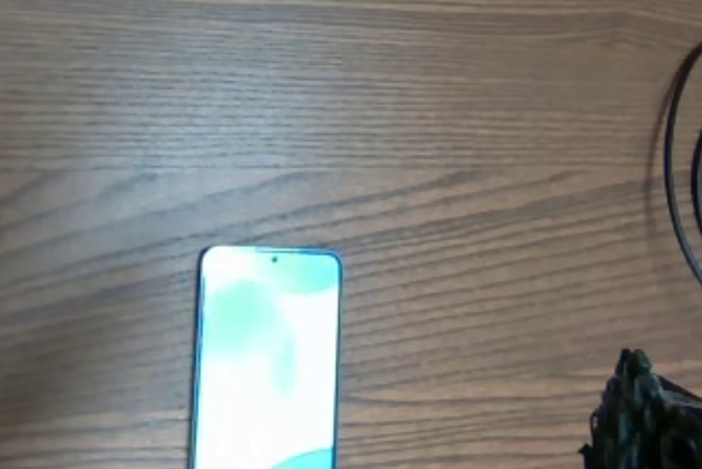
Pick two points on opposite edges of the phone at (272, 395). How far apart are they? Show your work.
Actual size ≈ 7.4 cm
Endpoints: (194, 393), (335, 398)
Size in pixels = √((335 − 194)² + (398 − 393)²) = 141 px
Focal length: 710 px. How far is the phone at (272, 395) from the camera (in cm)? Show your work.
Distance = focal length × actual size / size in pixels = 710 × 7.4 / 141 = 37.3 cm
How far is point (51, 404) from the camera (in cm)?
34.1
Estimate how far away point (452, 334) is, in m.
0.400
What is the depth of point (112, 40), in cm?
36.8
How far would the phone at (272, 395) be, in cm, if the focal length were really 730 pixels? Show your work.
Distance = focal length × actual size / size in pixels = 730 × 7.4 / 141 = 38.3 cm
